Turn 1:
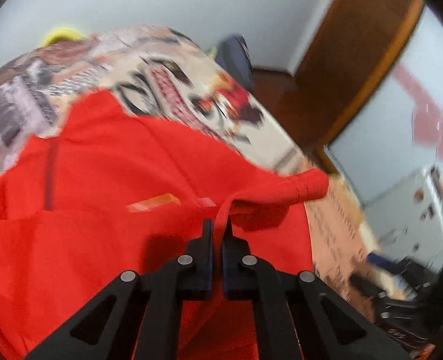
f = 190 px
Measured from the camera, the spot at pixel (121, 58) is 11.7 inches away.
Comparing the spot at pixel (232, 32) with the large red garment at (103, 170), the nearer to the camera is the large red garment at (103, 170).
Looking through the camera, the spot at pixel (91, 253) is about 5.0 inches away.
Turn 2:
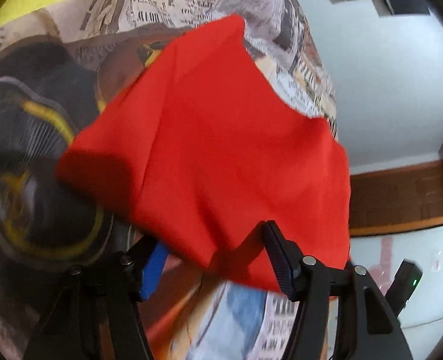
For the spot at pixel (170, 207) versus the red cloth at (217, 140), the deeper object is the red cloth at (217, 140).
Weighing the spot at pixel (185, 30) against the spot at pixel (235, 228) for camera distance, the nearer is the spot at pixel (235, 228).
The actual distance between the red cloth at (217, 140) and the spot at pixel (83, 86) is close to 3.9 inches.
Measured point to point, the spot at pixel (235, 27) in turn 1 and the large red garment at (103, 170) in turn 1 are 58.9 inches apart.
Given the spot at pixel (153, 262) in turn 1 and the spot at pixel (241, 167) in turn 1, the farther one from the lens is the spot at pixel (241, 167) in turn 1.
